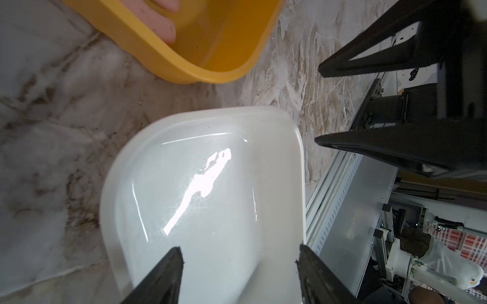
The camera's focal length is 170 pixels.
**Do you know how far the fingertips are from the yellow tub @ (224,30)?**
18.5cm.

